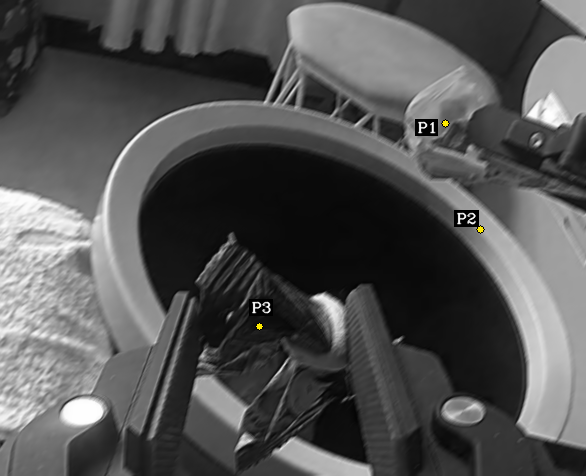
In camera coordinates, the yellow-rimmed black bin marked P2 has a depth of 35.4 centimeters.
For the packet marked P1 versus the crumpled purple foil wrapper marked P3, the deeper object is the packet.
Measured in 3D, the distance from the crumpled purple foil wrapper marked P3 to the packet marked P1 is 14.2 centimeters.
